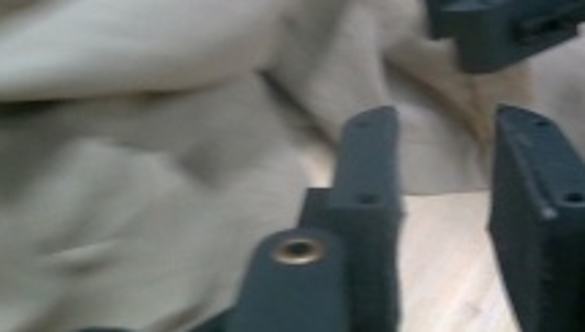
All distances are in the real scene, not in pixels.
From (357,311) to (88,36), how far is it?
0.127 meters

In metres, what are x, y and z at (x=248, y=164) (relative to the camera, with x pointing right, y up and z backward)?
(-0.013, 0.001, -0.196)

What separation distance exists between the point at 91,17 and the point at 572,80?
8.98 inches

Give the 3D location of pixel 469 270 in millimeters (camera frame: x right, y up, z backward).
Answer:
(60, -36, -196)

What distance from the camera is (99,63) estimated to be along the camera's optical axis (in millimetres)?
173

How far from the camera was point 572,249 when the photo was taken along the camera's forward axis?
2.76 inches

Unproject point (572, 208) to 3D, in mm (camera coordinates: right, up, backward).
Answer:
(34, -5, -69)

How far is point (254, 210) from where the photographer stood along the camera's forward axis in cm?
18.7

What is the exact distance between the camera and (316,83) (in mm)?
219

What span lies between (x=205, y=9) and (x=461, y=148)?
112 mm

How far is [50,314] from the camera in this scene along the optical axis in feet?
0.506

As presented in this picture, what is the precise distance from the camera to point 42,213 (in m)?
0.165

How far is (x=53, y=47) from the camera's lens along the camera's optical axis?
6.70 inches

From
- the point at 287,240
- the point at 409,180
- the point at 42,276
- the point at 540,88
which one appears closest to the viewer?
the point at 287,240

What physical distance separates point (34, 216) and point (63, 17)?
55mm

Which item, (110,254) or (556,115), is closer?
(110,254)

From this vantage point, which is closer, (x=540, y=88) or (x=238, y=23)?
(x=238, y=23)

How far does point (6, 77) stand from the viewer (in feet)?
0.545

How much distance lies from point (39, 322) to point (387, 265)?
0.107 meters

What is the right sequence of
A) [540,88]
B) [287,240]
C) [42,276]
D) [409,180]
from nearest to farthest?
[287,240], [42,276], [409,180], [540,88]

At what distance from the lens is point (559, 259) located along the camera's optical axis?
71 millimetres

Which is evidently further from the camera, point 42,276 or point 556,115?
point 556,115

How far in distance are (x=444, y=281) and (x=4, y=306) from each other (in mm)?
123
